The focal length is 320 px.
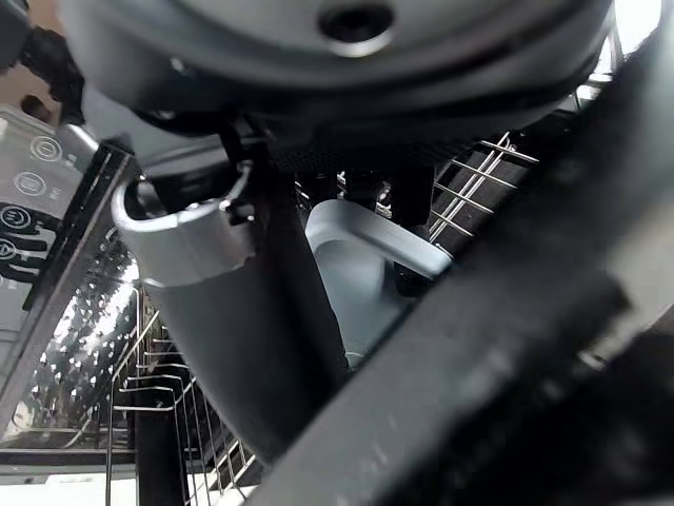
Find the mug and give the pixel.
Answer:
[362,274]

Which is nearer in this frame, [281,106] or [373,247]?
[281,106]

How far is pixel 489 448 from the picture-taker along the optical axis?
0.044 meters

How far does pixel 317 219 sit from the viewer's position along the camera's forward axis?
0.126m

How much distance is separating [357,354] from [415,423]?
0.071 metres

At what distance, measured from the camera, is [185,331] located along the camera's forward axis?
66 mm

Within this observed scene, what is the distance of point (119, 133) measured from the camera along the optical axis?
0.191 ft

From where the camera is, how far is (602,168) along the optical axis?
1.68 inches

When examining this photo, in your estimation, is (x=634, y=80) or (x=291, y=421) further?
(x=291, y=421)

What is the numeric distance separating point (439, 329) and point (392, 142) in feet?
0.133

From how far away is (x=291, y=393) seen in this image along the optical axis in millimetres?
77

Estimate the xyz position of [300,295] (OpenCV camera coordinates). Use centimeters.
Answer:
(-0.8, 0.7, 7.2)

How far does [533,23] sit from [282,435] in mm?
95

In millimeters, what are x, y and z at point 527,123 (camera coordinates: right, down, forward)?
(38, -28, 64)

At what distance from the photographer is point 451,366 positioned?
0.047m

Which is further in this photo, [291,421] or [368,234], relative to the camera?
[368,234]

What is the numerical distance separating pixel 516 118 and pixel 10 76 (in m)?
0.195

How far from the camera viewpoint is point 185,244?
0.056m
